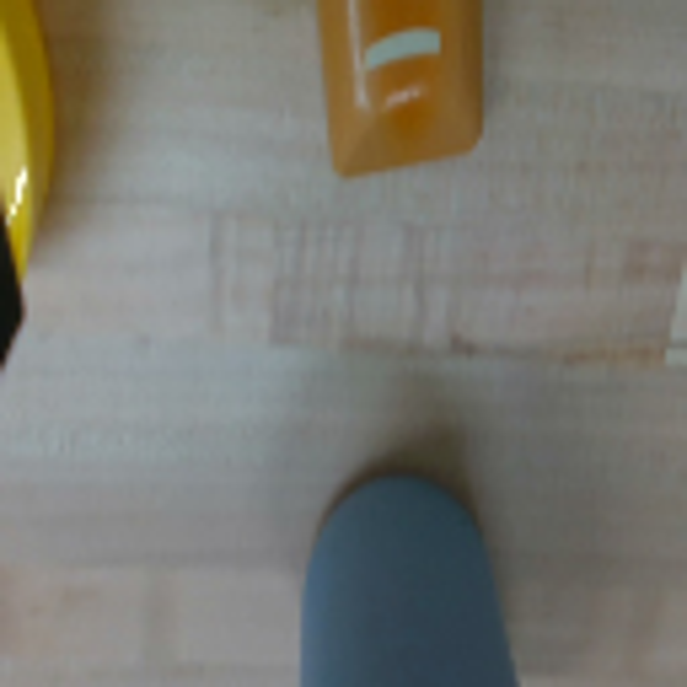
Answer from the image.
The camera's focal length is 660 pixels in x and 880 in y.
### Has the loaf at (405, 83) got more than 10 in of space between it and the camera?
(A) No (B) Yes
A

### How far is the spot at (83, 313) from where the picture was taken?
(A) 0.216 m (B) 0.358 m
A

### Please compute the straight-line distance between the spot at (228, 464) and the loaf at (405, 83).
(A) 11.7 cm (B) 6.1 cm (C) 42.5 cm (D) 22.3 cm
A

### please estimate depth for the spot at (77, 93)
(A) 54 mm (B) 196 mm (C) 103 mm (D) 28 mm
B

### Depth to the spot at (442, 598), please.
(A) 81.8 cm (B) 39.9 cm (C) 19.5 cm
C

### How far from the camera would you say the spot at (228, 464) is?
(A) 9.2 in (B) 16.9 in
A

